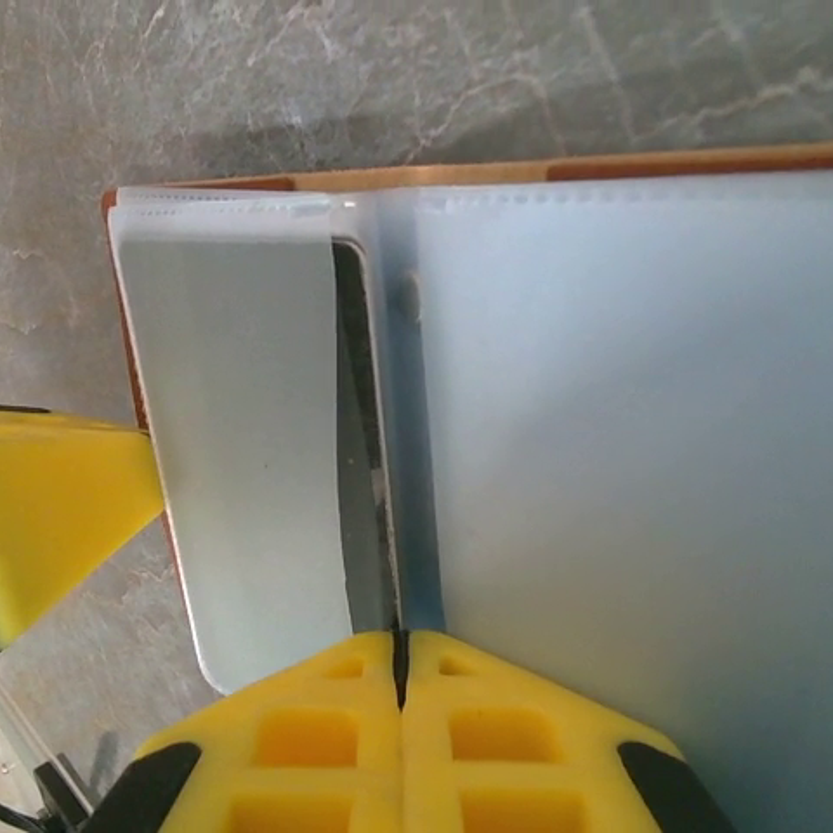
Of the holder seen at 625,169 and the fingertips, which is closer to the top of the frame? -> the holder seen at 625,169
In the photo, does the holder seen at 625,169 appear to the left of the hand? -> no
